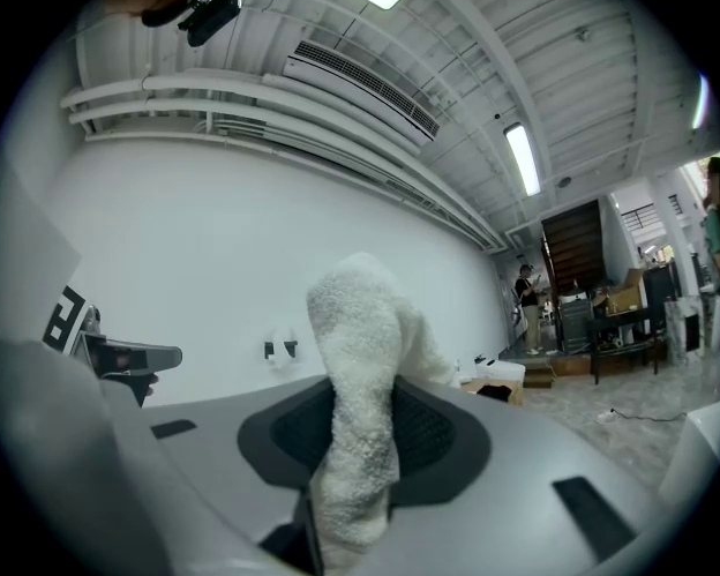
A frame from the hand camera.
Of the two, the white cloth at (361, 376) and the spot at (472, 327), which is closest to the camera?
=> the white cloth at (361, 376)
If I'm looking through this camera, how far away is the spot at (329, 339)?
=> approximately 0.10 metres
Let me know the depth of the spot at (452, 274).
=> approximately 2.22 metres
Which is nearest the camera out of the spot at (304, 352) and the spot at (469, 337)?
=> the spot at (304, 352)
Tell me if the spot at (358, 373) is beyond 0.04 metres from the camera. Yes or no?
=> yes
